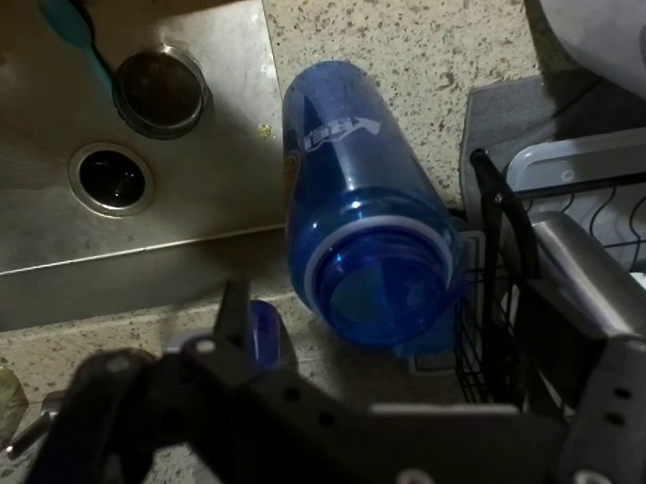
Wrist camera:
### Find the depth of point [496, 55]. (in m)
0.462 m.

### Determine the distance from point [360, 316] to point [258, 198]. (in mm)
476 mm.

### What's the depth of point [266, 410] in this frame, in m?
0.087 m.

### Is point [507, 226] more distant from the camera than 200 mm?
Yes.

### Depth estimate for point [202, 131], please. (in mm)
637 mm.

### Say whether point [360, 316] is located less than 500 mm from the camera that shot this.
Yes.

